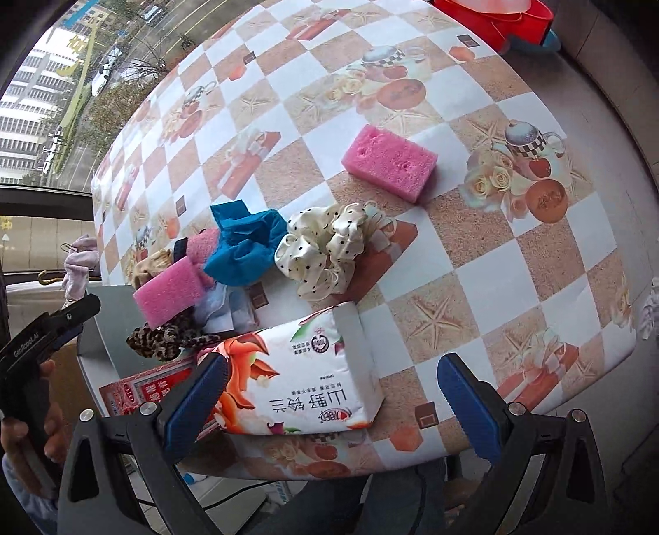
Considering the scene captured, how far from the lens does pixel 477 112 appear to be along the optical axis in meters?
0.177

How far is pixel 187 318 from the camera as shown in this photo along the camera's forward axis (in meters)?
0.232

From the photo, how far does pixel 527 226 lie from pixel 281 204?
237 mm

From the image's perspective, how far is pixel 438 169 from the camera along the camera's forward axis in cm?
19.7

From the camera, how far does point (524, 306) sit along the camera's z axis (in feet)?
0.582

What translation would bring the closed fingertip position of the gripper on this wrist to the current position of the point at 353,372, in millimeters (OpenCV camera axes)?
(14, 27, 39)

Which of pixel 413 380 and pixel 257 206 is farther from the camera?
pixel 257 206

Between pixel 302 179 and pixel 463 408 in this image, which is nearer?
pixel 463 408

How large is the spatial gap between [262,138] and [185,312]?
0.209 metres

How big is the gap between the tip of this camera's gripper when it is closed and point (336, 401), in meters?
0.061

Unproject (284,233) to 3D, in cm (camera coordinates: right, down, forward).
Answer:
(-4.1, -4.1, 21.4)

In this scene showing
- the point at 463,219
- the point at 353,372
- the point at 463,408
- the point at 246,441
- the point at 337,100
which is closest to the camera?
the point at 463,408

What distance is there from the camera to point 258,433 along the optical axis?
7.60 inches

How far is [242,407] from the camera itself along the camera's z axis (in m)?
0.191

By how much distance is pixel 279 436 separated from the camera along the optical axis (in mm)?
255

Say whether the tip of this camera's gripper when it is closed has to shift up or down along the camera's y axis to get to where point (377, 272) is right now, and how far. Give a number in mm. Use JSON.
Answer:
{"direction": "up", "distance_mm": 44}

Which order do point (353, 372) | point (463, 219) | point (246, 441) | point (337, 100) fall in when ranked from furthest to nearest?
point (246, 441), point (337, 100), point (463, 219), point (353, 372)

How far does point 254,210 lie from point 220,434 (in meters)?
0.304

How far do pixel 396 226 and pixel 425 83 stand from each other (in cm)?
16.4

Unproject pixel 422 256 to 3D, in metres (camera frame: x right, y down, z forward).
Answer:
(0.077, -0.021, 0.207)

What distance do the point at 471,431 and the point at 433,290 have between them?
14.7 centimetres

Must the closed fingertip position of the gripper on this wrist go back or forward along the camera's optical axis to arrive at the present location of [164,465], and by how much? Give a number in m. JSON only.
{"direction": "back", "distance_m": 0.088}

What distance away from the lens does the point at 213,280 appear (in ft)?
0.756

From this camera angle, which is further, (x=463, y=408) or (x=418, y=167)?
(x=418, y=167)

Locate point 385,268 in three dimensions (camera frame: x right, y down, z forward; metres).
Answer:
(0.046, -0.011, 0.217)

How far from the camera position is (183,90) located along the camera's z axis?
0.958 ft

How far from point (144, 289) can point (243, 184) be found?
155 mm
